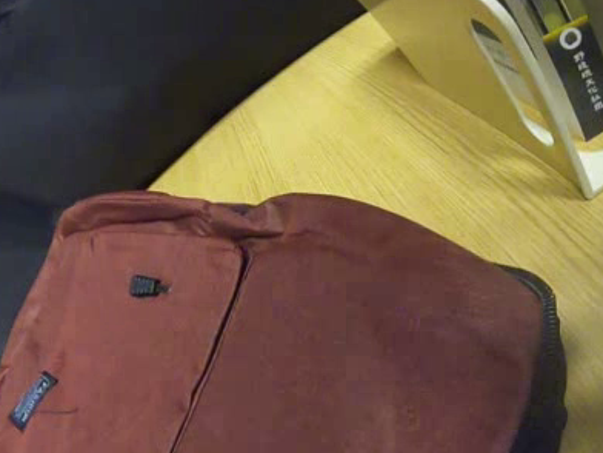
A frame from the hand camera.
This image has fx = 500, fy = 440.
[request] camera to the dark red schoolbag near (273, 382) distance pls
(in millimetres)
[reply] 199 millimetres
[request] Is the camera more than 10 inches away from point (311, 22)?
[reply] Yep
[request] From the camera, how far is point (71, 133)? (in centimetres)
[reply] 56.6 centimetres
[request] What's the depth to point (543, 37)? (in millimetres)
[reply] 185 millimetres
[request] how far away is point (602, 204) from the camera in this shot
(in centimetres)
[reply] 21.0 centimetres
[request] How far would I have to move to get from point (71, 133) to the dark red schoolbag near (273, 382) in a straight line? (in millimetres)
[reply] 508 millimetres
